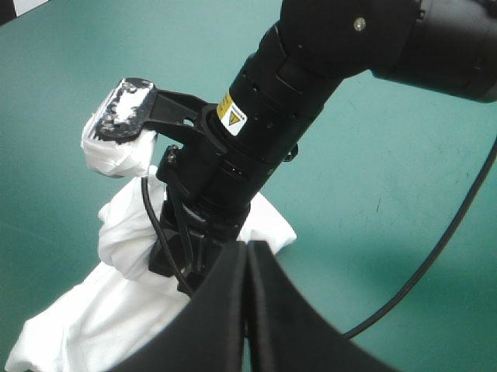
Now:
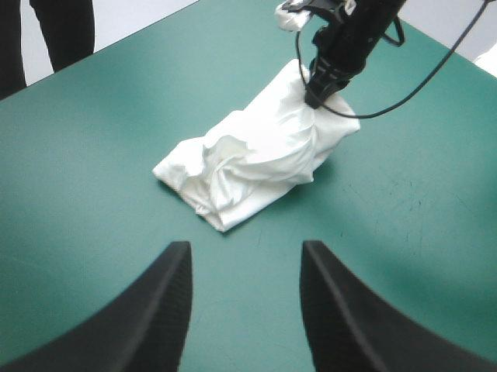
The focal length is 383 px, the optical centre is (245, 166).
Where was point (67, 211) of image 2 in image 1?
[65, 172]
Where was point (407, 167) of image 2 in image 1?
[454, 132]
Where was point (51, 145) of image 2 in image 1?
[43, 93]
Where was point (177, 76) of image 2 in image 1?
[188, 12]
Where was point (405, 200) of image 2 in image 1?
[450, 171]
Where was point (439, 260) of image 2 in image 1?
[485, 242]
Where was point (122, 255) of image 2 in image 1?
hidden
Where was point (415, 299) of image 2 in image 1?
[455, 285]
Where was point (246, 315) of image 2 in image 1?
hidden
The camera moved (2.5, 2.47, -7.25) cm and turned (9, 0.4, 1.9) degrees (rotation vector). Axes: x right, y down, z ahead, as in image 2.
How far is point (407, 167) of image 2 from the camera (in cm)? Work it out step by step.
Match in image 1: (454, 132)
Lens distortion: small
With the camera's turn undone = (454, 132) rotated by (-9, -0.4, -1.9) degrees = (450, 185)
Parallax in x = 450 - 407 = 43 px
Pixels from centre = 450 - 245 = 205 px
Depth = (focal length · move right - pixels from centre · move ahead) / parallax = (383 · 2.5 - 205 · (-7.25)) / 43 = (957.5 - (-1486.25)) / 43 = 2443.75 / 43 = 56.8 cm
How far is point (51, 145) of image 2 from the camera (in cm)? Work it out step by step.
Match in image 1: (43, 93)
Lens distortion: small
With the camera's turn undone = (43, 93) rotated by (-9, -0.4, -1.9) degrees = (42, 161)
Parallax in y = 161 - 145 = 16 px
Pixels from centre = 161 - 166 = -5 px
Depth = (focal length · move down - pixels from centre · move ahead) / parallax = (383 · 2.47 - (-5) · (-7.25)) / 16 = (946.01 - 36.25) / 16 = 909.76 / 16 = 56.9 cm
